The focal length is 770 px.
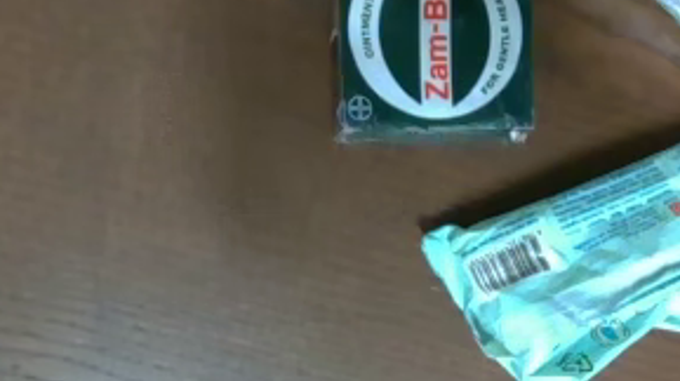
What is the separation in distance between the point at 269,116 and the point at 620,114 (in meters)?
0.12

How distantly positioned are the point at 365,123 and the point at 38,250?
0.11 metres

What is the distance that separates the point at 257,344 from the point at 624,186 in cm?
13.2

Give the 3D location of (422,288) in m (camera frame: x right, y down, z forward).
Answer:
(0.029, 0.034, 0.262)

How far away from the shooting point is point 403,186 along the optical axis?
0.26 m

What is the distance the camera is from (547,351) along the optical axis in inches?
9.08

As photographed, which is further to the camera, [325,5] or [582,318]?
[325,5]

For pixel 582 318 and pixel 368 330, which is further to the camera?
pixel 368 330

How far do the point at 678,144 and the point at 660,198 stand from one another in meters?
0.03

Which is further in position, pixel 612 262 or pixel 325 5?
pixel 325 5

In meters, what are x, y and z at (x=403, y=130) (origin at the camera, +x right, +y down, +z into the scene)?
(0.020, -0.018, 0.242)

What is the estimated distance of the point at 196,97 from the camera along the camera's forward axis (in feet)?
0.85

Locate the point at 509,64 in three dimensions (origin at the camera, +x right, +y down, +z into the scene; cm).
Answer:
(5.4, -3.9, 24.5)

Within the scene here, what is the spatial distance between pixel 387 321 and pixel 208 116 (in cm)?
9.1

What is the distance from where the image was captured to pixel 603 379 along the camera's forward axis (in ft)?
0.87

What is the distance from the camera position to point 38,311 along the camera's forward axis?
0.818ft

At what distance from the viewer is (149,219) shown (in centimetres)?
25.5

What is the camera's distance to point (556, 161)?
27.0 cm

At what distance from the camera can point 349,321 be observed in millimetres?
259

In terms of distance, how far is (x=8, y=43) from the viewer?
0.26 m

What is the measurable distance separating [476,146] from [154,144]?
10.9 centimetres
